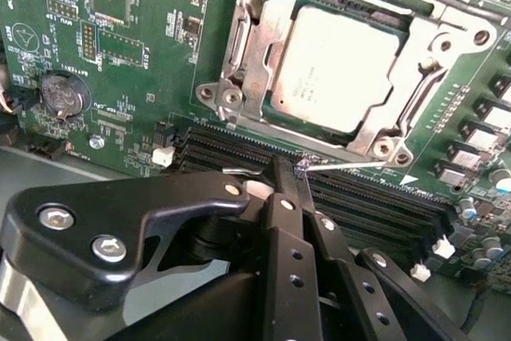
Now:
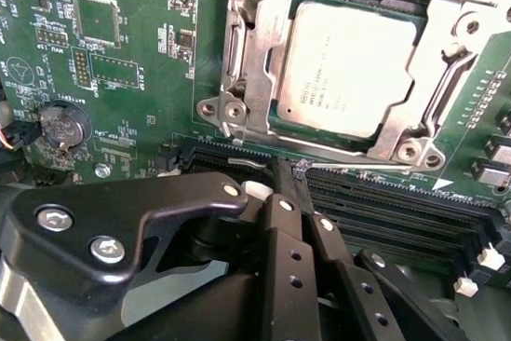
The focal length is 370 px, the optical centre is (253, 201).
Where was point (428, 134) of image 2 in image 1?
[401, 134]
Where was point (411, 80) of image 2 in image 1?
[391, 86]
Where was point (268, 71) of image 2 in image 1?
[266, 64]
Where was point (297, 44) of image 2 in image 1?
[295, 42]
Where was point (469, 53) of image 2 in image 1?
[441, 68]
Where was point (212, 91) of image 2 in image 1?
[212, 77]
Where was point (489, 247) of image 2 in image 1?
[443, 238]
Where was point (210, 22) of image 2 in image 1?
[218, 13]
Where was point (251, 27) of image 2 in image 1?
[256, 23]
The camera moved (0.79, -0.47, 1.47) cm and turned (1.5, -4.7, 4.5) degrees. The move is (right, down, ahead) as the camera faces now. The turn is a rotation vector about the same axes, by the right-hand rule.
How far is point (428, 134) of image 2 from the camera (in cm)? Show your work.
Same point in image 1: (401, 134)
Lens distortion: small
Corrected for the turn = (401, 134) rotated by (-1.5, 4.7, -4.5) degrees = (431, 129)
Shift in y = 129 - 134 = -5 px, too small to triangulate
Depth ≈ 13.8 cm
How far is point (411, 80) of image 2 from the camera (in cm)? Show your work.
Same point in image 1: (391, 86)
Lens distortion: small
Corrected for the turn = (391, 86) rotated by (-1.5, 4.7, -4.5) degrees = (416, 81)
Shift in x = 416 - 411 = 5 px, too small to triangulate
Depth ≈ 12.4 cm
